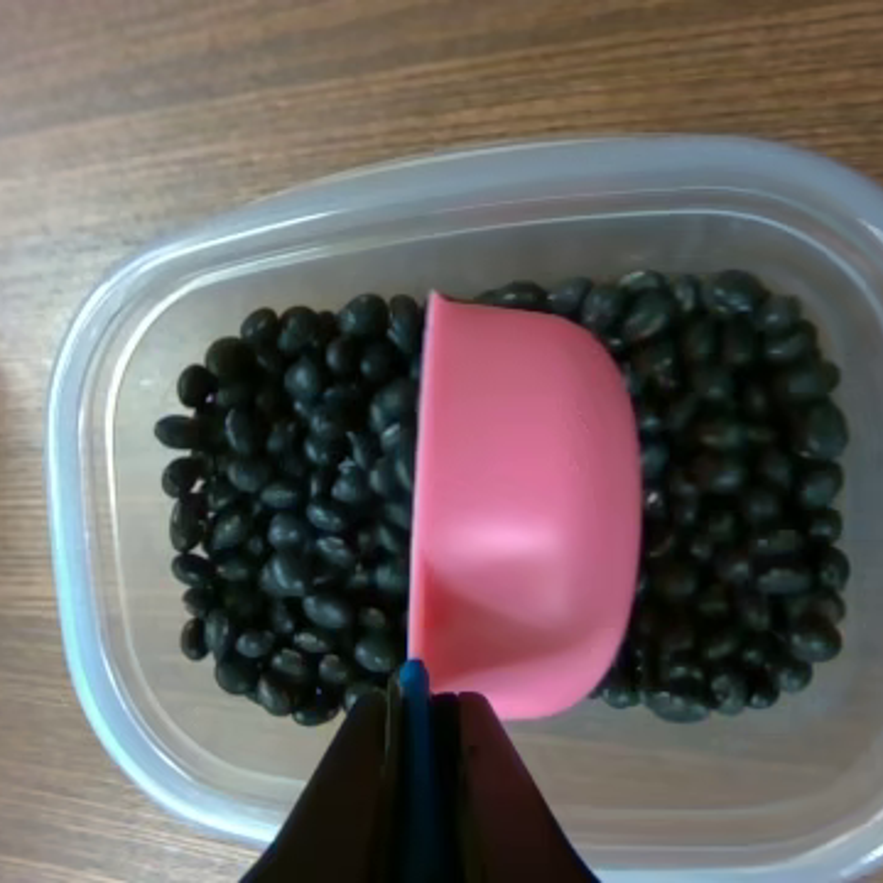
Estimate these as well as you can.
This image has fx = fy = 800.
Query: Which is farther out, the pink scoop at 528,454 or the bowl at 786,793?
Result: bowl
Query: Could you tell me how long the pink scoop at 528,454 is in the real world? [mm]
Result: 67
